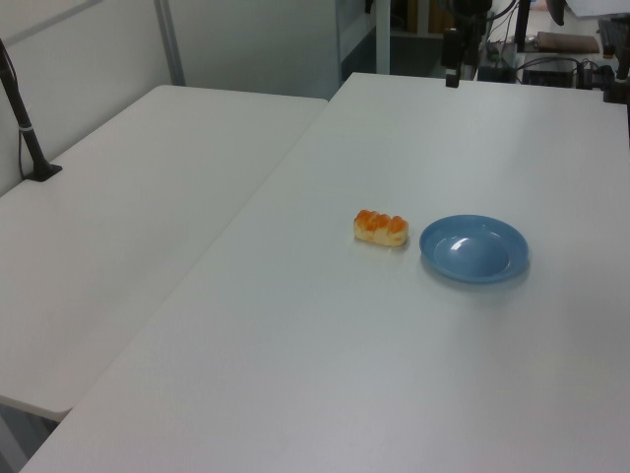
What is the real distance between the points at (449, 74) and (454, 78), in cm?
1.0
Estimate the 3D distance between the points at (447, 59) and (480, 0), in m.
0.10
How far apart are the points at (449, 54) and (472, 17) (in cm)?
6.8
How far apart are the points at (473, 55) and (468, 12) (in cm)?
13.0
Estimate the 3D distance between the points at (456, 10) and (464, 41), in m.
0.06
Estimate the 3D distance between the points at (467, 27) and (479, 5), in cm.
3.8
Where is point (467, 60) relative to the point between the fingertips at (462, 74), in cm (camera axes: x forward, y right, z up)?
2.7, 1.5, 3.2
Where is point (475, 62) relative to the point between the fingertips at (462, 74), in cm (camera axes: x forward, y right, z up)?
2.0, 2.9, 2.6
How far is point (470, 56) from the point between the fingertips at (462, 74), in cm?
4.5
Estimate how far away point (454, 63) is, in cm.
95.0
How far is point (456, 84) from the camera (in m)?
1.00
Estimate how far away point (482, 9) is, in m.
0.93
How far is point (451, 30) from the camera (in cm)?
92.9
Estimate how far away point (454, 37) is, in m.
0.93
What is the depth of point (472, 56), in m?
1.05
